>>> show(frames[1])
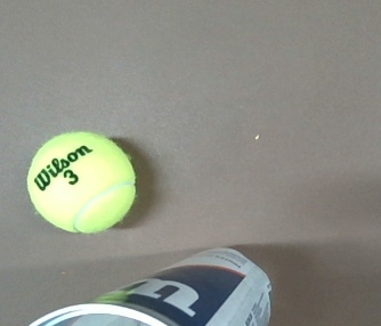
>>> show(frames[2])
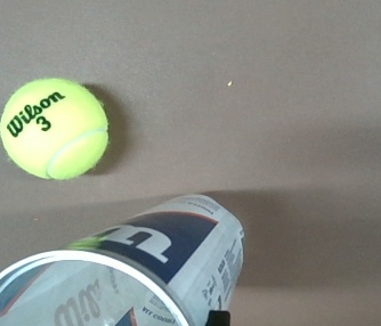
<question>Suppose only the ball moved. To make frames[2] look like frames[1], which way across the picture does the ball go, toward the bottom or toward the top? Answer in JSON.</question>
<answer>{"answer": "toward the bottom"}</answer>
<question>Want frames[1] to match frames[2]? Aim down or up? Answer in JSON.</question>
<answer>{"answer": "down"}</answer>
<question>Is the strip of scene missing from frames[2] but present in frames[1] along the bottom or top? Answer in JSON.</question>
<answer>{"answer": "top"}</answer>
